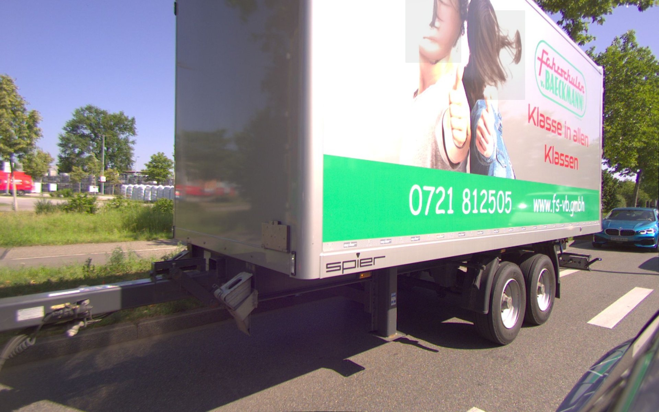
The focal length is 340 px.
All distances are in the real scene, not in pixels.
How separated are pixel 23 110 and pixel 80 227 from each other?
9.81 metres

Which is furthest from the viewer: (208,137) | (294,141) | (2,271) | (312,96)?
(2,271)

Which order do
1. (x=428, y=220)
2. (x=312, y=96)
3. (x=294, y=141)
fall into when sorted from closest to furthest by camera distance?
(x=312, y=96)
(x=294, y=141)
(x=428, y=220)

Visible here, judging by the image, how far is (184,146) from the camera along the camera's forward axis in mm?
3751

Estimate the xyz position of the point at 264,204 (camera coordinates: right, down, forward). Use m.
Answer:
(-0.41, 0.02, 2.31)

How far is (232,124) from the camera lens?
2.73 meters

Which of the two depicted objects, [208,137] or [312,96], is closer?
[312,96]

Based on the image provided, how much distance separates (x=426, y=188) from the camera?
2.56 metres

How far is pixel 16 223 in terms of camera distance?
1011 cm

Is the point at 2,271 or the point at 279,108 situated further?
the point at 2,271

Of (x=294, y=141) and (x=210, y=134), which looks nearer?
(x=294, y=141)

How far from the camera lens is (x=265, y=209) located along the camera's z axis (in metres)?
2.34

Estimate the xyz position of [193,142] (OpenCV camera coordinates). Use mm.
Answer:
(-1355, -590, 3505)

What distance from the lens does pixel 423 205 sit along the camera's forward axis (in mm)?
2551

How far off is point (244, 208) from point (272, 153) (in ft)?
1.75

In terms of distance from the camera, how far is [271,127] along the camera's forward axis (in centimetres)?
225

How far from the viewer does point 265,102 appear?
2315 millimetres

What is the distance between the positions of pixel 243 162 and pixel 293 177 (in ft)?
2.36

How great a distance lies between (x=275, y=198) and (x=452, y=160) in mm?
1481

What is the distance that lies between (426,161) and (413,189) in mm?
282

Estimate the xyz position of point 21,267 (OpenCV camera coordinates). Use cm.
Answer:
(-540, 113, 606)

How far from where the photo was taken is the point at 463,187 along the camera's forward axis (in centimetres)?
285

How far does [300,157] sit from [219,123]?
52.5 inches
